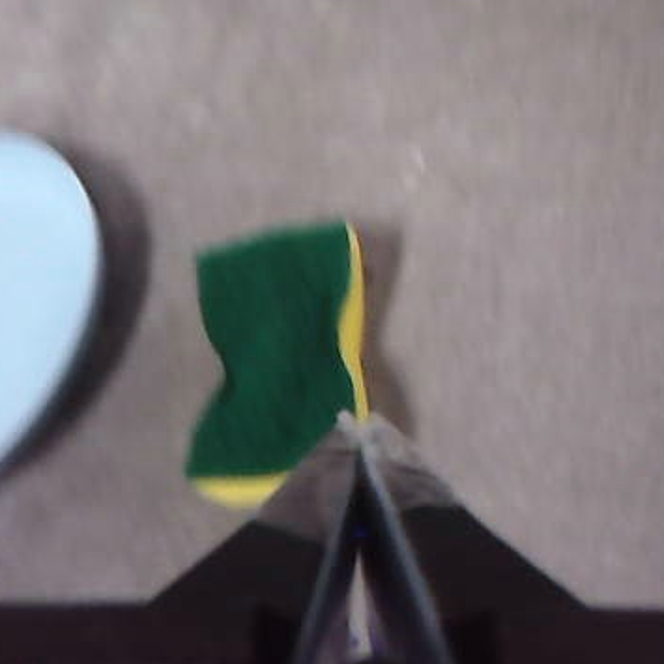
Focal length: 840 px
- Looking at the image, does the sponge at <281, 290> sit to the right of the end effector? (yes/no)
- no
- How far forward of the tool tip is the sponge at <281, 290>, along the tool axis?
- 0.182 m
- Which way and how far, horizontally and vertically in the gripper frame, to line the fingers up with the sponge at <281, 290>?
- 0.030 m left and 0.048 m down
